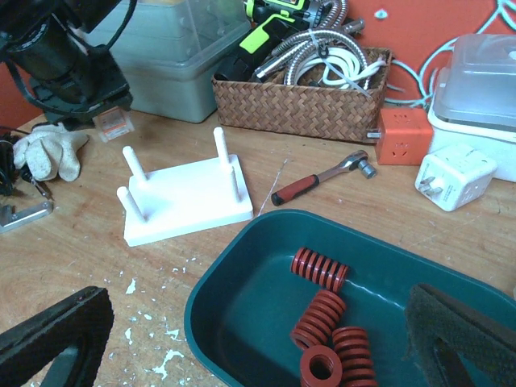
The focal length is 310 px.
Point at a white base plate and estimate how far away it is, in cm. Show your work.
Location: (183, 199)
Opposite edges: (127, 212), (246, 185)
Size in pixels = √((246 - 127)² + (212 - 185)²) = 122 px
Physical size ≈ 15.2 cm
Depth = focal length × physical size / size in pixels = 310 × 15.2 / 122 = 38.6 cm
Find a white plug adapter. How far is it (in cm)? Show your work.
Location: (455, 173)
Opposite edges: (423, 158), (482, 193)
Size in pixels = √((482 - 423)² + (193 - 158)²) = 69 px
Physical size ≈ 8.2 cm
Depth = focal length × physical size / size in pixels = 310 × 8.2 / 69 = 36.8 cm
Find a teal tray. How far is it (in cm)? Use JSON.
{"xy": [246, 305], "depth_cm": 30.9}
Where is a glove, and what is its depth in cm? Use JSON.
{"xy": [49, 149], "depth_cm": 47.5}
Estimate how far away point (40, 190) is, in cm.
46.1
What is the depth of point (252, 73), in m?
0.506
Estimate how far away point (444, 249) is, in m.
0.339
